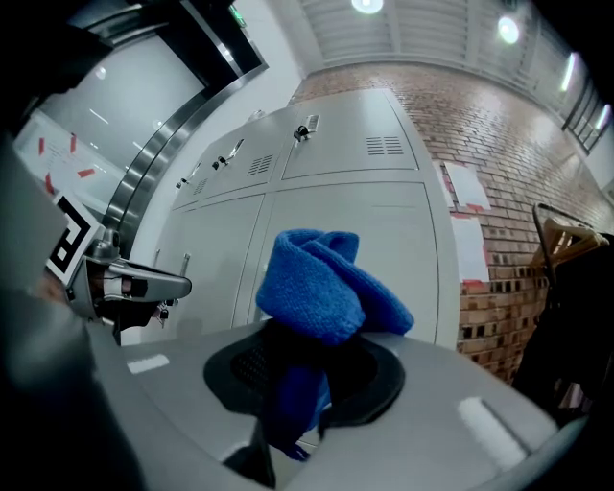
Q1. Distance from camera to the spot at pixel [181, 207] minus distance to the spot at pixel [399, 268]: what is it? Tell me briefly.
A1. By about 11.7 inches.

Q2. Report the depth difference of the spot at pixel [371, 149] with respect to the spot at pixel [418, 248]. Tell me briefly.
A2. About 3.2 inches.

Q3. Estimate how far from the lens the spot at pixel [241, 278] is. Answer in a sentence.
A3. The spot at pixel [241, 278] sits about 9.3 inches away.

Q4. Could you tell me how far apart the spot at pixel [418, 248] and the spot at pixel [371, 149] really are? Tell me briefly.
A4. About 8.3 inches.

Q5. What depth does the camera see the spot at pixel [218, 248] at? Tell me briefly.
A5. 11.2 inches or so.

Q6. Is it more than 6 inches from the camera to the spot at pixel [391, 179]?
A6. yes

